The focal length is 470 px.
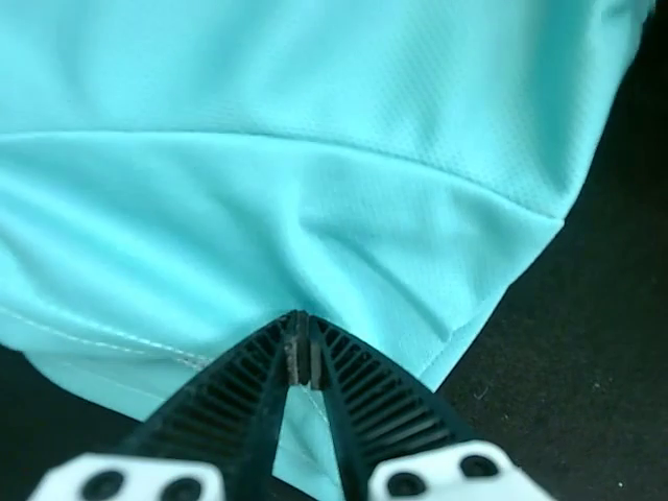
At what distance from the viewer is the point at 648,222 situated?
0.13m

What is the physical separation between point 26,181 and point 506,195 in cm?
12.5

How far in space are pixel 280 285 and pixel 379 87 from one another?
5.8 cm

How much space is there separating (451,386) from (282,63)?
0.11 metres

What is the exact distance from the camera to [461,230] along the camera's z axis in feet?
0.41

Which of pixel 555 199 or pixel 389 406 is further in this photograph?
pixel 555 199

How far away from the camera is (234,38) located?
115 millimetres

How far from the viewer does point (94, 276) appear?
12.6 centimetres

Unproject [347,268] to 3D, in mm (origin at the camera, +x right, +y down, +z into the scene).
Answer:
(0, 5, 130)

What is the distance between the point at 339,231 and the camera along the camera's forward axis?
0.13m

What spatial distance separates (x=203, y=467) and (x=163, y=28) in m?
0.10

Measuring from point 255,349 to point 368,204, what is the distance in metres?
0.05

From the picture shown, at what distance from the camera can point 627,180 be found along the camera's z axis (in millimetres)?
130

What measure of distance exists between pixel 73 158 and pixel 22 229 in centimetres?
2.3

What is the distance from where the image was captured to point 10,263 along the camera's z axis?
0.12 m

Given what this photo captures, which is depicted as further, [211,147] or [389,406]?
[211,147]

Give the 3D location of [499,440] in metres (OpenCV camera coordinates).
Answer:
(0.050, 0.062, 0.154)

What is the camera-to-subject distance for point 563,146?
0.393 feet

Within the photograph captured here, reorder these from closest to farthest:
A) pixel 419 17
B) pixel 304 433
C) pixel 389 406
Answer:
1. pixel 389 406
2. pixel 419 17
3. pixel 304 433

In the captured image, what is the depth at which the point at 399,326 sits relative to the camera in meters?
0.13

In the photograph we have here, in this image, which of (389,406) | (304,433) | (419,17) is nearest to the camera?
(389,406)

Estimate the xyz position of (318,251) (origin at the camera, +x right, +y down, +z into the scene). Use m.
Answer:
(-0.007, 0.000, 0.128)
